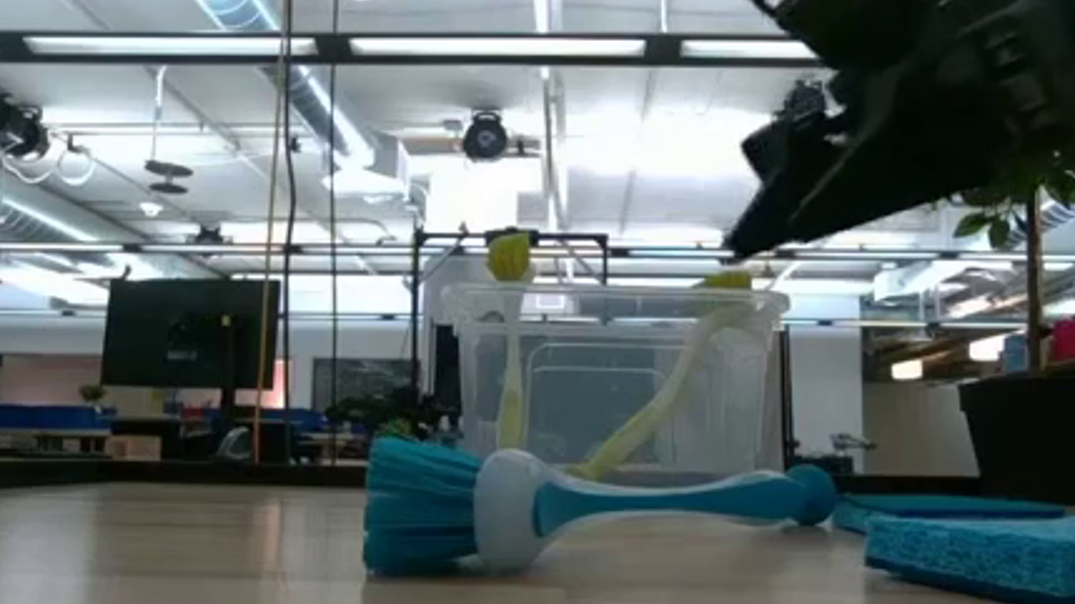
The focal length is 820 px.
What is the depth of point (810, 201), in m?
0.329
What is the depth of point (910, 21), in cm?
35.2
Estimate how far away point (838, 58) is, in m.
0.387
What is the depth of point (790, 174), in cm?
39.3
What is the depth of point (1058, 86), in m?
0.288
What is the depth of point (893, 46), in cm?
36.2
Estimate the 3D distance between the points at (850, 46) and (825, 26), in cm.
1.5
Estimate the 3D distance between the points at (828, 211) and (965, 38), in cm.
7.7
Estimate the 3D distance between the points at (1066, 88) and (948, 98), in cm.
4.0
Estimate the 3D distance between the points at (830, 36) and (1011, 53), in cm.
8.8
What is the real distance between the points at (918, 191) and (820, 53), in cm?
9.9
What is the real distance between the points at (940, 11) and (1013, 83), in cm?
7.6
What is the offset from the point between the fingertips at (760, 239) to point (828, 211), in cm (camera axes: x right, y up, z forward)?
2.2, 0.8, -2.4
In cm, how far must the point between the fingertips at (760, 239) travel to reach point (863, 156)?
5.3
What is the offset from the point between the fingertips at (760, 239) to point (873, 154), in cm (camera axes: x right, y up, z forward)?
3.9, 3.1, -2.5
